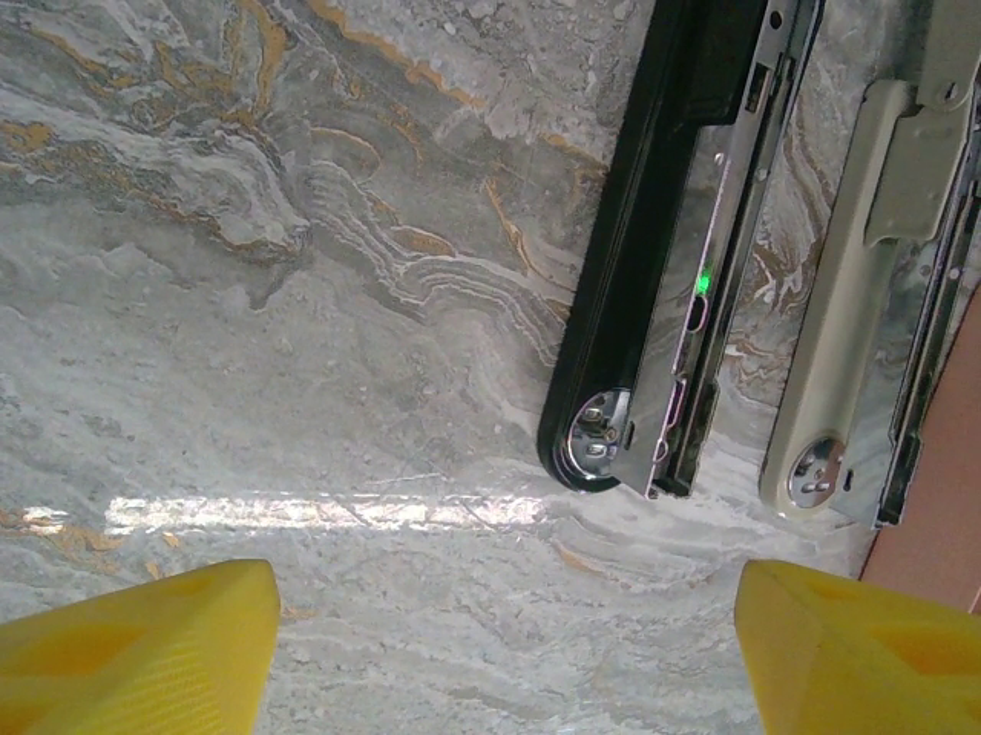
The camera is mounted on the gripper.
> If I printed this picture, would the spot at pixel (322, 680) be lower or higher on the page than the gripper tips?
Lower.
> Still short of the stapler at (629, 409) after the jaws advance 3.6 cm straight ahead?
Yes.
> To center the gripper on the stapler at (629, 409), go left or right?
right
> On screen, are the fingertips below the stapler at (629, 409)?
Yes.
